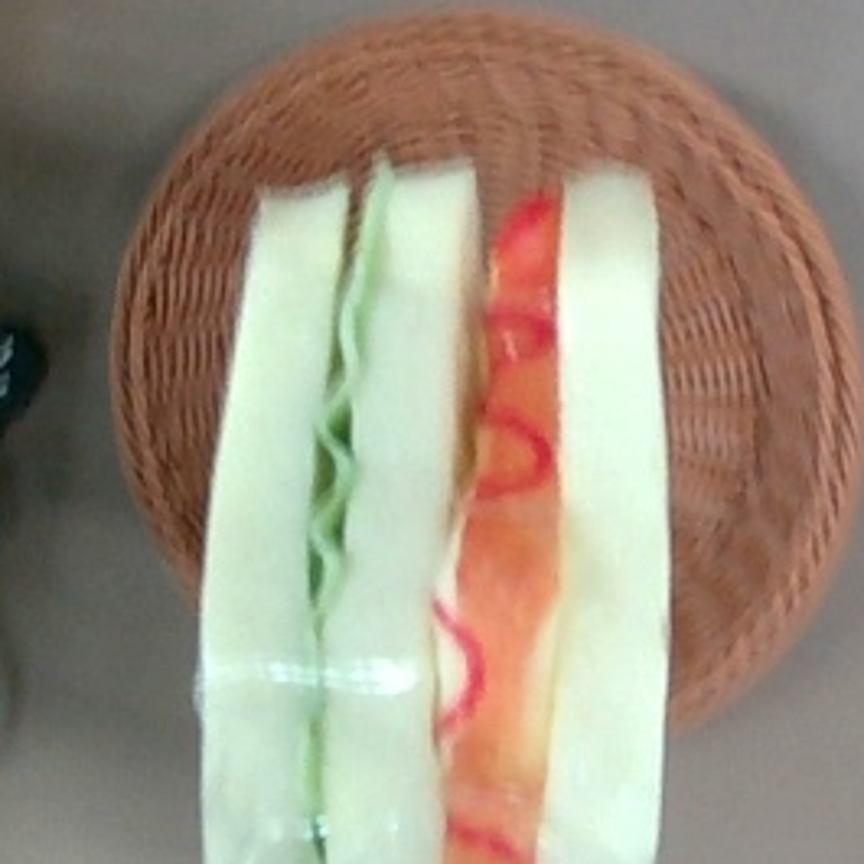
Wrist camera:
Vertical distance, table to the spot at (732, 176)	5.4 cm
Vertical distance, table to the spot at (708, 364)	1.8 cm
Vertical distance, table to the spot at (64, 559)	0.0 cm
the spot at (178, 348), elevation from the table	3.6 cm
